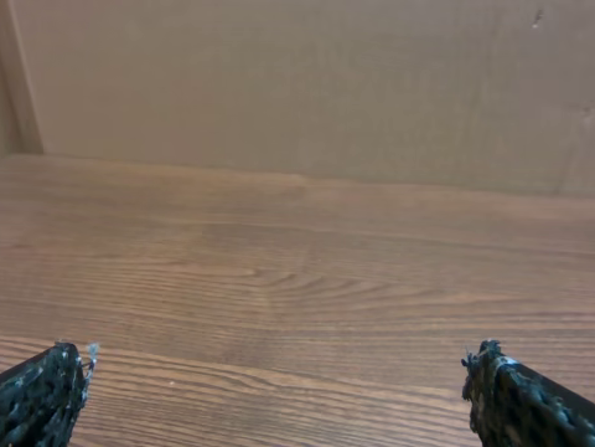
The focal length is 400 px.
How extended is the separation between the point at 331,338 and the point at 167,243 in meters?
0.22

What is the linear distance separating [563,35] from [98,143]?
2.220 ft

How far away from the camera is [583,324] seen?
0.36m

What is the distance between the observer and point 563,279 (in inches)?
16.32

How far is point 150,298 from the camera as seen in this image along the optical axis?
365 millimetres

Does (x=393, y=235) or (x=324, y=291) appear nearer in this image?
(x=324, y=291)

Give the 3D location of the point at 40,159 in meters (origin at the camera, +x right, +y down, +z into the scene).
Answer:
(-0.427, -0.106, 0.649)

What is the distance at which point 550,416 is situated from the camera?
0.07m

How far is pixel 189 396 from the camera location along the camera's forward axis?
27.8cm

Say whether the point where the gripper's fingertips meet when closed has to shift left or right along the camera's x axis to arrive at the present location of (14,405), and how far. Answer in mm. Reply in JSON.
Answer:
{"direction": "left", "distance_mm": 47}

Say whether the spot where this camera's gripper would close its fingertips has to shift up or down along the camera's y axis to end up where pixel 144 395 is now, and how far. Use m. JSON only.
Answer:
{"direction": "down", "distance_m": 0.086}

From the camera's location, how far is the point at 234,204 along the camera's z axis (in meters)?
0.53

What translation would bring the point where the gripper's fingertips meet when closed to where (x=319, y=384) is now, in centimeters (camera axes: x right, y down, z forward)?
(2.0, 8.3, 19.7)

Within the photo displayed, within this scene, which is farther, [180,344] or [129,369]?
[180,344]

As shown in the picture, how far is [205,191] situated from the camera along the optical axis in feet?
1.85

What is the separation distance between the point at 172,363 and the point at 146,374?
2.0 centimetres

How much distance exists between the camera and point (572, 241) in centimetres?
48.1

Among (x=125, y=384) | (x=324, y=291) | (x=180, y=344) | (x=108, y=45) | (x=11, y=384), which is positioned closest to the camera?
(x=11, y=384)

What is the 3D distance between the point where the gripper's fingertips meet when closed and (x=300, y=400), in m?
0.21

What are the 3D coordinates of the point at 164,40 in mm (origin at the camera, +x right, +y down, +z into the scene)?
(-188, -258, 560)

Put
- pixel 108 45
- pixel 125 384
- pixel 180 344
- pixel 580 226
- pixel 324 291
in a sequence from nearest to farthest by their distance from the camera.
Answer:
1. pixel 125 384
2. pixel 180 344
3. pixel 324 291
4. pixel 580 226
5. pixel 108 45

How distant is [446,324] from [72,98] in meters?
0.62

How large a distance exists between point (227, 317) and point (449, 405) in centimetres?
18.5

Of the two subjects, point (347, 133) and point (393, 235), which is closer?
point (393, 235)

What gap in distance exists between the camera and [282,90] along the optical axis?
57.3 centimetres

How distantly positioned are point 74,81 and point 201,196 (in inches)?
11.09

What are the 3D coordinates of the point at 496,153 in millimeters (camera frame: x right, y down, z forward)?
(283, -100, 582)
